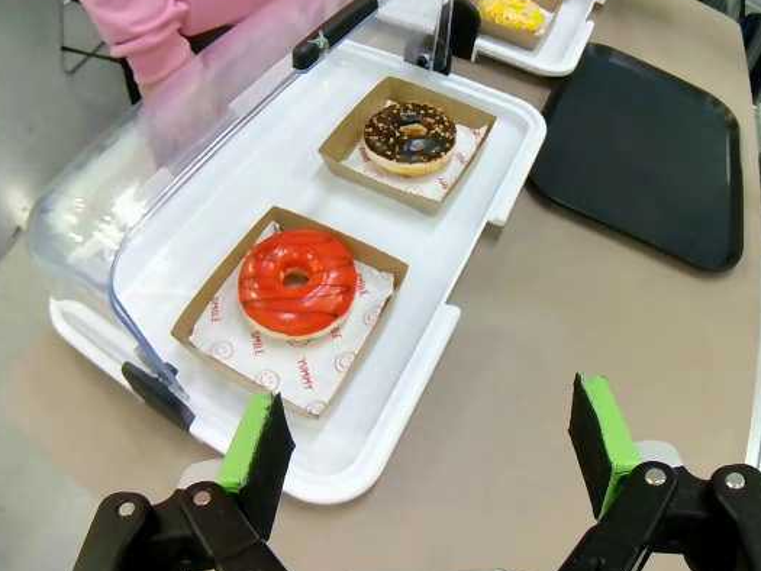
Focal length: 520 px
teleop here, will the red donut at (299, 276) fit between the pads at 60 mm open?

no

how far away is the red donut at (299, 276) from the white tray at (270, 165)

roughly 159 mm

